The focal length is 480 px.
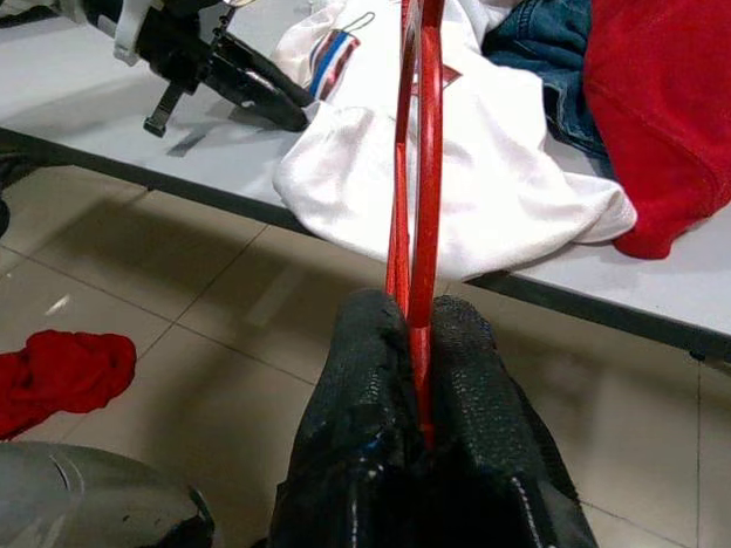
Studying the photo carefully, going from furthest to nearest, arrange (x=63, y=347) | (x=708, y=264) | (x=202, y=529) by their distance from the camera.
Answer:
1. (x=63, y=347)
2. (x=202, y=529)
3. (x=708, y=264)

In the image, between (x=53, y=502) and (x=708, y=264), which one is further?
(x=53, y=502)

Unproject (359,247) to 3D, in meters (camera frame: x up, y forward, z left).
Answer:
(0.013, 0.237, 0.003)

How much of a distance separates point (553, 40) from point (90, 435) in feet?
3.316

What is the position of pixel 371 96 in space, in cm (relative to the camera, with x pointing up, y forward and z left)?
(10.9, 28.8, -0.4)

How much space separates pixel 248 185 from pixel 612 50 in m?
0.224

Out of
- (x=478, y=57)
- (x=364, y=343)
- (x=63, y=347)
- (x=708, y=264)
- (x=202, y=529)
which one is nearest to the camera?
(x=364, y=343)

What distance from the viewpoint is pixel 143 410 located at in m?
0.943

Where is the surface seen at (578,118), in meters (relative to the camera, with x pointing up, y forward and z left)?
(0.093, 0.279, -0.128)

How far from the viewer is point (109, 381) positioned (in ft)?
3.302

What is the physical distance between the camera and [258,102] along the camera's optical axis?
297 mm

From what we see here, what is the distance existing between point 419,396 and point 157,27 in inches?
10.88

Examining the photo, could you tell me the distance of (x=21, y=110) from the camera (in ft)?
1.241

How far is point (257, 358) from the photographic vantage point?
0.998m

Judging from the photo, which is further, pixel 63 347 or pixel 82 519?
pixel 63 347

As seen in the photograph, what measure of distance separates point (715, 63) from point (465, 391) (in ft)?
0.852

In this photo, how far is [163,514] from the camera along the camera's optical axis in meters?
0.460

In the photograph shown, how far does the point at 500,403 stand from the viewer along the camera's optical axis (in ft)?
0.200

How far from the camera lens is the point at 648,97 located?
0.242 meters

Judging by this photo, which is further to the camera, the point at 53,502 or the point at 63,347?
the point at 63,347

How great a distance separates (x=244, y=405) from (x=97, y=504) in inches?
21.89

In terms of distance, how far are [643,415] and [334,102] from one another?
85.2 centimetres

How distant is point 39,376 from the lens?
3.411 ft
